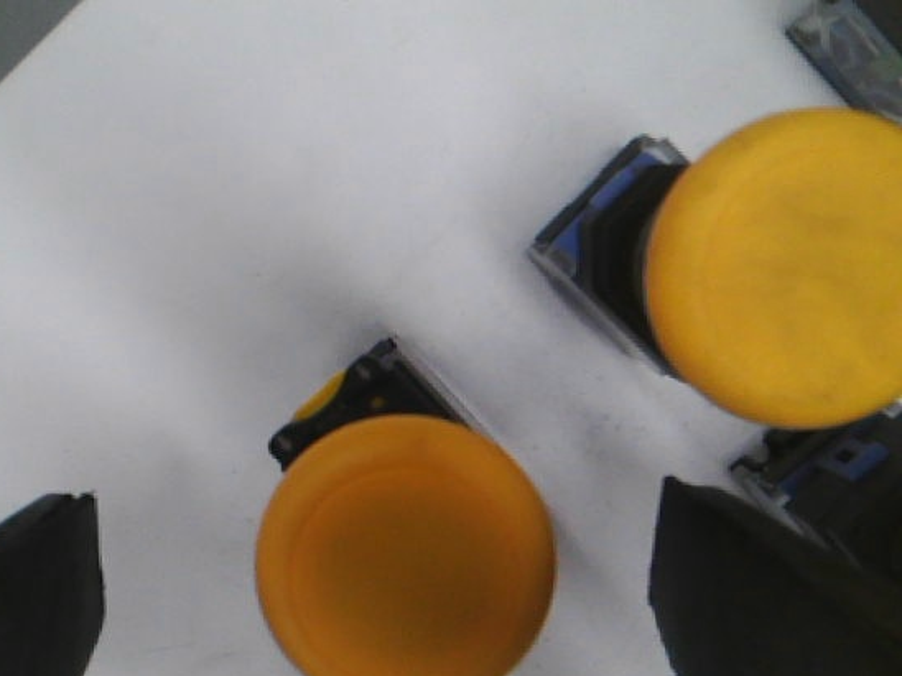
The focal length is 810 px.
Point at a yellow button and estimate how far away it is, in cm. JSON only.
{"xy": [405, 560], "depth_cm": 10.1}
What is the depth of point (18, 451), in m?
0.179
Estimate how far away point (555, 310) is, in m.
0.173
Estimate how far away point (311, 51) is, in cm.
16.6
